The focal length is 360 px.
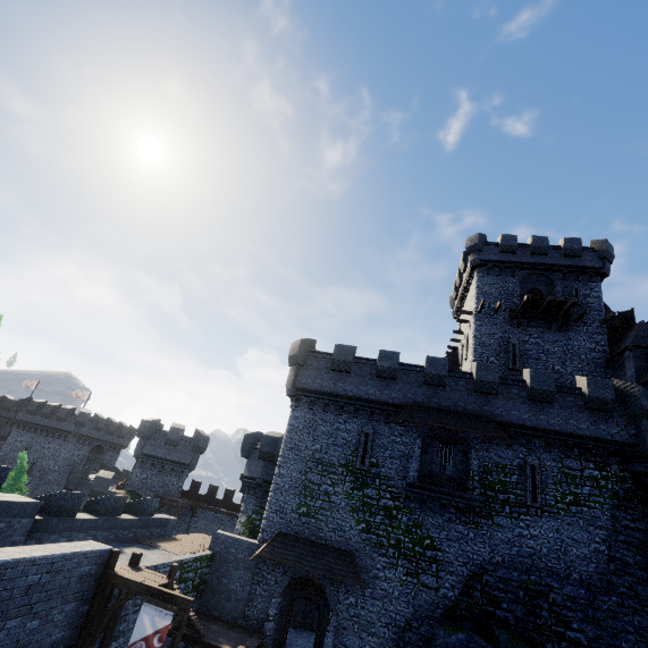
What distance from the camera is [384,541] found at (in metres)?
19.6

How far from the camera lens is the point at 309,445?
2268cm

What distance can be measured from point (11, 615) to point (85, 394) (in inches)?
2351

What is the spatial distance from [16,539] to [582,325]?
36.5 metres

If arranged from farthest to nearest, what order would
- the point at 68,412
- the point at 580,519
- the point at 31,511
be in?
the point at 68,412, the point at 580,519, the point at 31,511

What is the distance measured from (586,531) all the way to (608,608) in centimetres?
318

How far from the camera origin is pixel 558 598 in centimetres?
1704

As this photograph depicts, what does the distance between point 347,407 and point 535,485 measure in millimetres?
11165

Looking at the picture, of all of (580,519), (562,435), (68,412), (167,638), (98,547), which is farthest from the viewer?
(68,412)

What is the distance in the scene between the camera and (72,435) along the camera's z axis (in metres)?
46.1

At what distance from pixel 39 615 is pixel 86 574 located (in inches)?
59.0

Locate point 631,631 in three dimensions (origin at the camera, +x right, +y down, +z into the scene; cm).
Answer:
(1386, 1389, 1611)

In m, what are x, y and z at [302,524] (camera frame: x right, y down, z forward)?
(-1.23, 11.65, 20.63)

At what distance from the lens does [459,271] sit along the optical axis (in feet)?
126

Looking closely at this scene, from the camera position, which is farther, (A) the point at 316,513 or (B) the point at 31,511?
(A) the point at 316,513

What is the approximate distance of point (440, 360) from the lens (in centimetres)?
2300

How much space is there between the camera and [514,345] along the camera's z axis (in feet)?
95.4

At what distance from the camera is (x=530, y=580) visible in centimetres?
1768

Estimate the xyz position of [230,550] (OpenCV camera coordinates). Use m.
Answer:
(-5.34, 13.10, 20.45)

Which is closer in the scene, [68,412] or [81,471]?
[81,471]

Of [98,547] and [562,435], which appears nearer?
[98,547]

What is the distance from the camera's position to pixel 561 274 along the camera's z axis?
104 ft

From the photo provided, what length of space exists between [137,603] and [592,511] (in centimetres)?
2212
